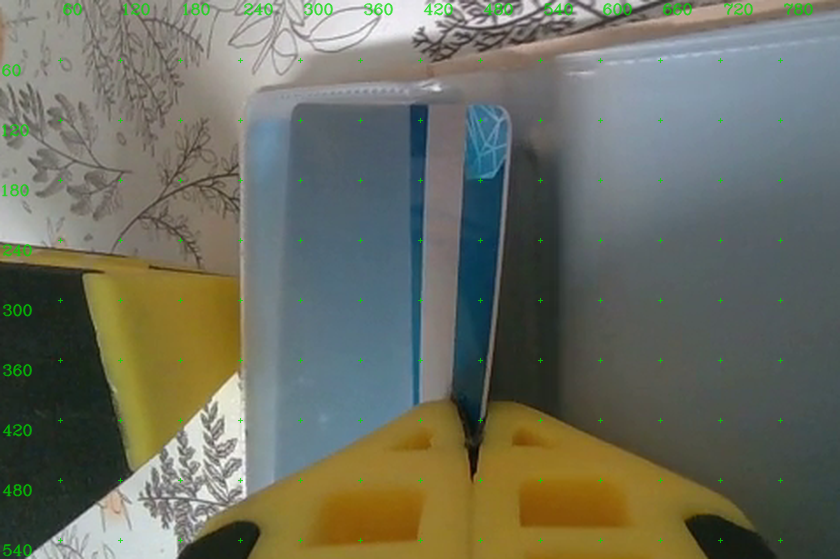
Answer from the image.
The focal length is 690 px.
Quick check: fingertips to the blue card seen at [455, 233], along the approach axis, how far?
0.014 m
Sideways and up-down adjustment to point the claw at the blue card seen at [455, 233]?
left by 0.002 m, up by 0.024 m
